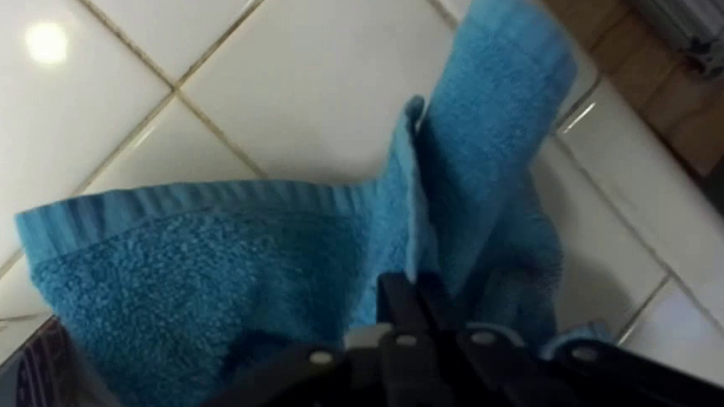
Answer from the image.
What is the depth value of the blue cloth near (260, 259)?
[A] 213mm
[B] 530mm
[C] 336mm
A
Please report the distance between the lens and the point at (499, 305).
[A] 402mm
[B] 86mm
[C] 241mm
[D] 144mm
C
Tell me the distance from the viewpoint to the point at (146, 297).
[A] 350mm
[B] 198mm
[C] 112mm
B
From where this photo was taken, how far away is the point at (544, 168)?
[A] 95mm
[B] 137mm
[C] 287mm
[D] 199mm
C
How far does the camera sit from the point at (572, 402)?
[A] 176mm
[B] 101mm
[C] 307mm
B
Depth reading at the point at (431, 189)?
[A] 208mm
[B] 46mm
[C] 22mm
[D] 98mm
A
If I drew a straight line from the point at (277, 326) to the blue cloth near (260, 259), how long would it be?
[A] 26mm
[B] 266mm
[C] 123mm
[D] 57mm
A
Roughly how far is the point at (572, 402) from the point at (544, 168) in the actual scene?
[A] 197mm
[B] 1563mm
[C] 393mm
[D] 784mm
A
